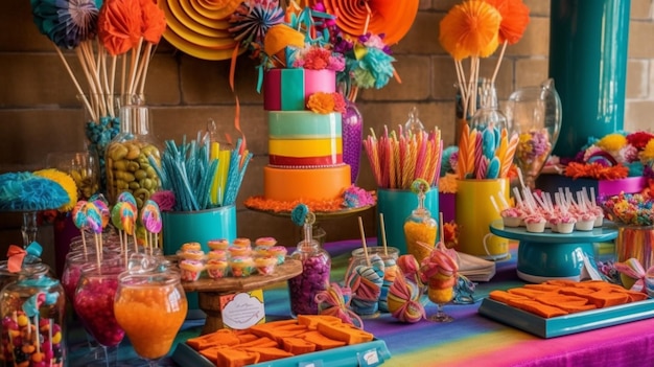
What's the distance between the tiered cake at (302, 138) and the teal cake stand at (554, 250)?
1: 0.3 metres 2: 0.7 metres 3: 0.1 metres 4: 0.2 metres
2
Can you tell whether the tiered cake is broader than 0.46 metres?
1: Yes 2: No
2
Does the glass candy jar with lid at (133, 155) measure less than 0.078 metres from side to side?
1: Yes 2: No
2
